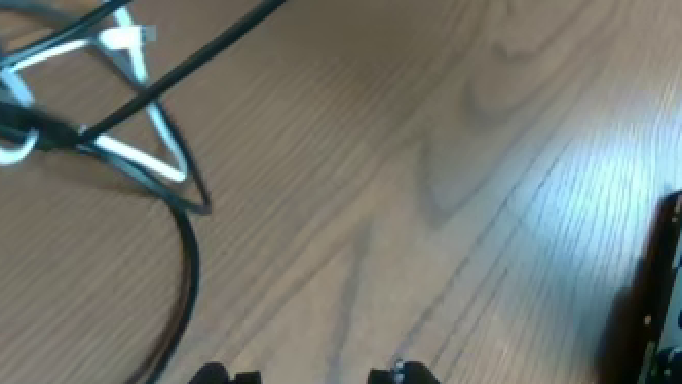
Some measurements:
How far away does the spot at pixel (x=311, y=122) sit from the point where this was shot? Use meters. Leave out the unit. 0.39
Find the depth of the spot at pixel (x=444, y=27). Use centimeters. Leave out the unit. 50
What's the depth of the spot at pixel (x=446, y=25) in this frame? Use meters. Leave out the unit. 0.50
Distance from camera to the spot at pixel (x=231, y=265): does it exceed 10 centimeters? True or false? True.
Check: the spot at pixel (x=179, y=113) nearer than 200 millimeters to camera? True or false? False.
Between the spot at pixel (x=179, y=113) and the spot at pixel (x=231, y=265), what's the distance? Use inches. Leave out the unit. 3
